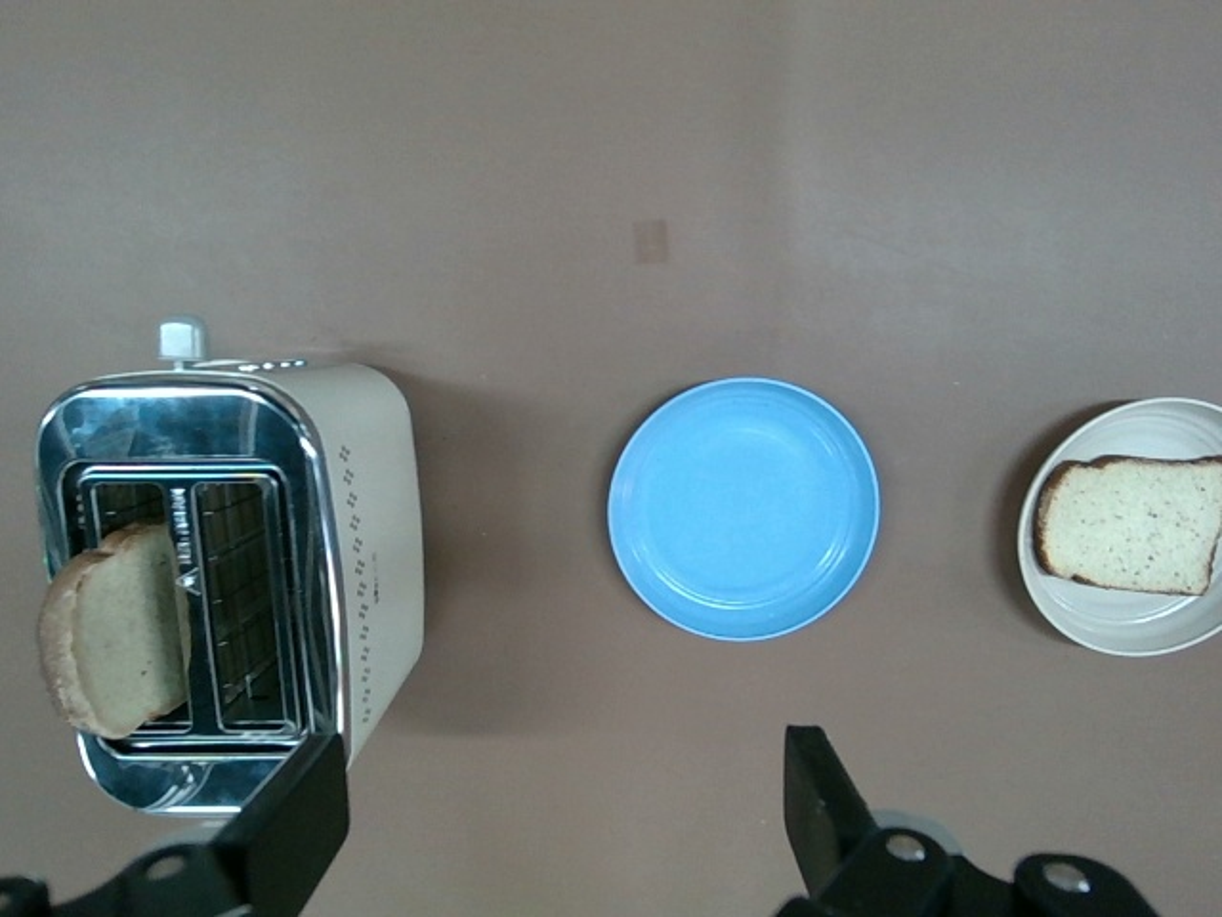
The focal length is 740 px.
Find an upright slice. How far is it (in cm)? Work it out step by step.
Position in the image: (117, 639)
Edge pixels: (96, 548), (132, 730)
Span in pixels = sqrt((132 - 96)**2 + (730 - 548)**2) = 186 px
Actual span ~ 9.7 cm
Distance = focal length * actual span / span in pixels = 740 * 9.7 / 186 = 38.6 cm
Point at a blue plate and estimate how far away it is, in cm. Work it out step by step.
Position in the image: (741, 509)
Edge pixels: (608, 510), (881, 510)
Span in pixels = 881 - 608 = 273 px
Actual span ~ 20.1 cm
Distance = focal length * actual span / span in pixels = 740 * 20.1 / 273 = 54.5 cm
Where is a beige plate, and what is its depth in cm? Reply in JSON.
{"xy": [1148, 631], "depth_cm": 56.3}
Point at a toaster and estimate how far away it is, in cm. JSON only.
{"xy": [363, 535], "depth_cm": 42.9}
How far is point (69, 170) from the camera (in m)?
0.521
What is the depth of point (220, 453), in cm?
37.3
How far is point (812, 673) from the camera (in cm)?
58.8
